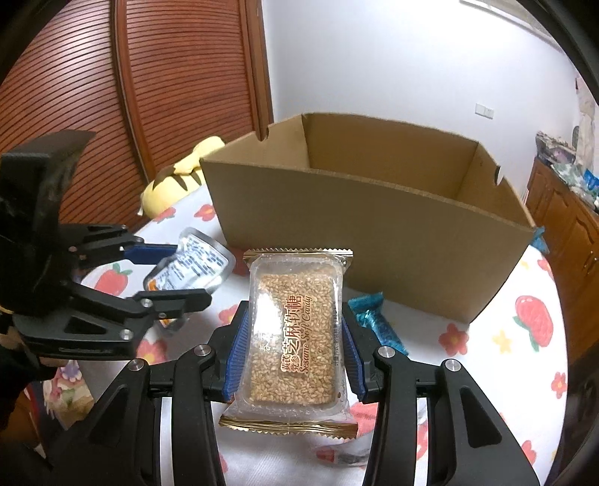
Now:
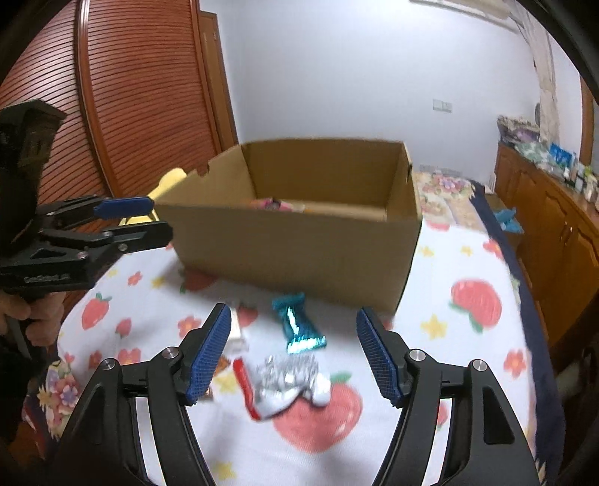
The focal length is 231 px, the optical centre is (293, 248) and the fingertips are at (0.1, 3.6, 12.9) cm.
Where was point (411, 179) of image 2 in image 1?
[504, 182]
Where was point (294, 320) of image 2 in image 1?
[373, 325]
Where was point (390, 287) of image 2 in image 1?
[480, 295]
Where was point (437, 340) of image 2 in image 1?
[504, 354]
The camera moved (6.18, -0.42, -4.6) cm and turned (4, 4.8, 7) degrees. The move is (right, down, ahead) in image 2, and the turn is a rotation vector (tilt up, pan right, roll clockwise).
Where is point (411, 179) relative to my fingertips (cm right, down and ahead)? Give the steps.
In image 1: (504, 182)
Lens distortion: too large to triangulate
Depth ≈ 20.5 cm
Right of the camera ≈ 12.1 cm
Down from the camera ≈ -7.0 cm
Offset = (right, down, depth) − fingertips = (12.1, -7.0, 20.5) − (0.1, 3.6, 12.9) = (12.0, -10.6, 7.6) cm
Would closing now pinch that exact spot? no
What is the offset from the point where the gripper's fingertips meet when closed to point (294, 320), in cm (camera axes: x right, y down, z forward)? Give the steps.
In image 1: (373, 325)
Lens distortion: too large to triangulate
Depth ≈ 22.7 cm
Right of the camera ≈ 0.1 cm
Down from the camera ≈ 7.4 cm
Offset = (right, down, depth) − fingertips = (0.1, 7.4, 22.7) − (0.1, 3.6, 12.9) = (0.0, 3.8, 9.8) cm
Would closing now pinch that exact spot? no
